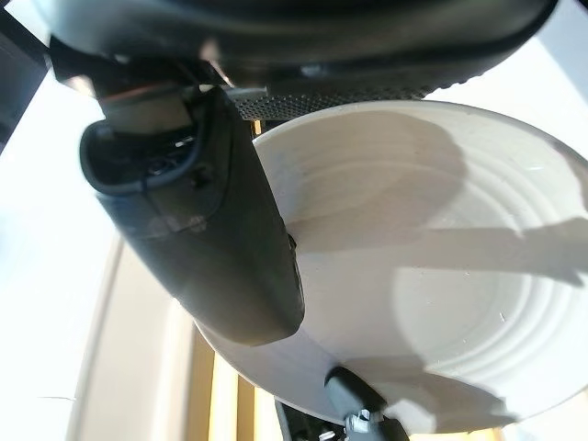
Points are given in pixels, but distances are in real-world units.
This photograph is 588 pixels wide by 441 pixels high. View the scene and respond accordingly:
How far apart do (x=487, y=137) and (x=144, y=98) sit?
90mm

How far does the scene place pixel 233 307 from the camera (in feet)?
0.241

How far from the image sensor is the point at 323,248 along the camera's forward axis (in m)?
0.138

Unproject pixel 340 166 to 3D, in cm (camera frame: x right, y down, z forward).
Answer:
(1.9, -2.5, 11.2)

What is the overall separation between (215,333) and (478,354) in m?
0.129

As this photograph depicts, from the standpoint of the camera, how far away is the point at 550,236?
99mm

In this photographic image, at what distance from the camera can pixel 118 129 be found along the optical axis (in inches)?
2.00

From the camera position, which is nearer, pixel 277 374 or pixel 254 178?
pixel 254 178

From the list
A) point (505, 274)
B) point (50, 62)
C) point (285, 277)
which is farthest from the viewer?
point (505, 274)

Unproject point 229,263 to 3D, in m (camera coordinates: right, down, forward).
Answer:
(-0.015, 0.008, 0.064)

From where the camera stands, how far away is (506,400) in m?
0.130

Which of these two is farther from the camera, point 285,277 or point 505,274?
point 505,274

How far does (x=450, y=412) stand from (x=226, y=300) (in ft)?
0.478

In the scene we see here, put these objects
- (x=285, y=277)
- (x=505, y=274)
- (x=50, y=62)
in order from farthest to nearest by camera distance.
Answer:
(x=505, y=274)
(x=285, y=277)
(x=50, y=62)

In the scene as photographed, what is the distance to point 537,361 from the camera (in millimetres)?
119

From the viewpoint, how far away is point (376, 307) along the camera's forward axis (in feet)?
0.473

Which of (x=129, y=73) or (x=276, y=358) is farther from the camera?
(x=276, y=358)

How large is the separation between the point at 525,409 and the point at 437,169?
0.388ft

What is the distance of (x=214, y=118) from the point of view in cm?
5.2

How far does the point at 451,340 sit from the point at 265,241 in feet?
0.408

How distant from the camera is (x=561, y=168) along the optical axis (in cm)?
8.1

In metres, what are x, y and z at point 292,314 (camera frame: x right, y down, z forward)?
(0.000, 0.026, 0.086)

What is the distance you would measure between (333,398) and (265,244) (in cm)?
12.8
